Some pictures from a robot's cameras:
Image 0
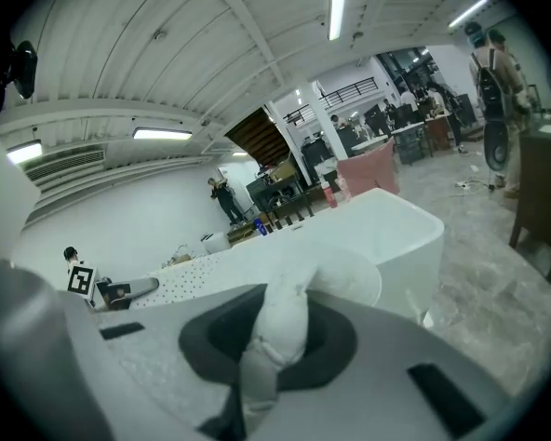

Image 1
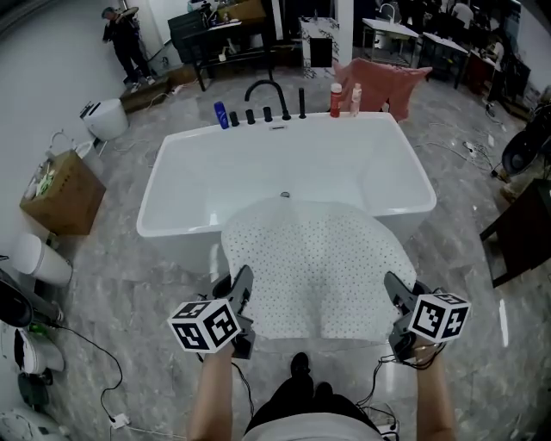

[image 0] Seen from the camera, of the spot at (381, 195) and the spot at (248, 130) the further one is the spot at (248, 130).
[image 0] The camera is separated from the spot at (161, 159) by 2.49 metres.
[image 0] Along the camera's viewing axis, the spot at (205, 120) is 2.10 metres out.
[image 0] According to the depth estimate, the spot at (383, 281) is 0.45 metres from the camera.
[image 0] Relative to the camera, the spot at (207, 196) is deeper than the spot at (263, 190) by 0.88 metres.
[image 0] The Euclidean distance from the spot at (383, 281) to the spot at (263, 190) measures 2.75 metres.
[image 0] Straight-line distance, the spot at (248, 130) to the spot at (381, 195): 3.97 metres.
